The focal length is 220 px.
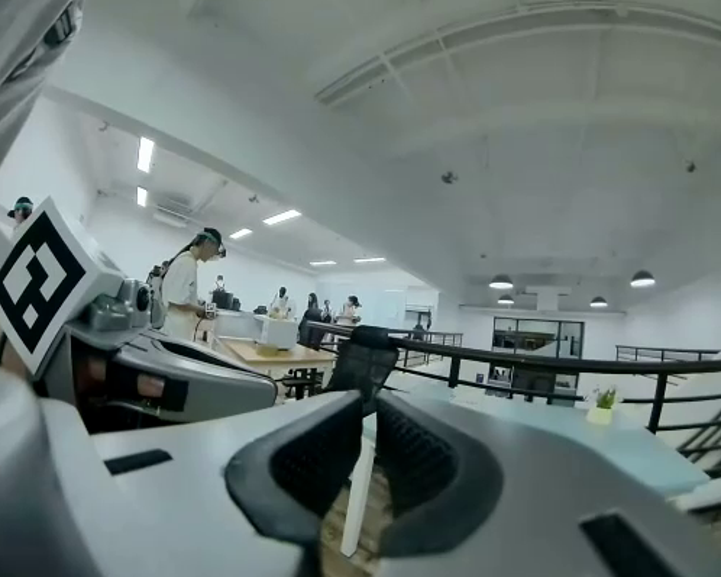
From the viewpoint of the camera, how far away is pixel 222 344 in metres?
1.606

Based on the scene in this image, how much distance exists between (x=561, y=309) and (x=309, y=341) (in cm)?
675.9

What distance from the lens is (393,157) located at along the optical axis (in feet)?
9.284

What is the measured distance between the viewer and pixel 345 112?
2.219 m

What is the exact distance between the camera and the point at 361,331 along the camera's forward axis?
1.713 meters

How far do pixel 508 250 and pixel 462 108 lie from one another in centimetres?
351.5

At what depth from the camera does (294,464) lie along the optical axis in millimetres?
68

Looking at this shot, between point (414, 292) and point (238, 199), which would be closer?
point (238, 199)

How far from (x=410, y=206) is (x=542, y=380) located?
6691 millimetres

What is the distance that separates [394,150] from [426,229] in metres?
1.814

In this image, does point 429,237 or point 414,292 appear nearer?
point 429,237

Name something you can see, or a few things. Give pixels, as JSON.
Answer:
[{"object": "white desk leg", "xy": [356, 495]}]

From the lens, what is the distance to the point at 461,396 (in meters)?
0.985

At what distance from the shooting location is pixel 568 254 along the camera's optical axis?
387.1cm

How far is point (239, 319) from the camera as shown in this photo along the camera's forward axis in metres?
1.866

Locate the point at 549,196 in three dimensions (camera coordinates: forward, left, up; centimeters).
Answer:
(262.1, -301.2, 147.4)

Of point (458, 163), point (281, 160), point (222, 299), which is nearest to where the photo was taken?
point (281, 160)

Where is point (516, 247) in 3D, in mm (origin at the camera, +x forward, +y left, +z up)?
(4139, -3456, 915)
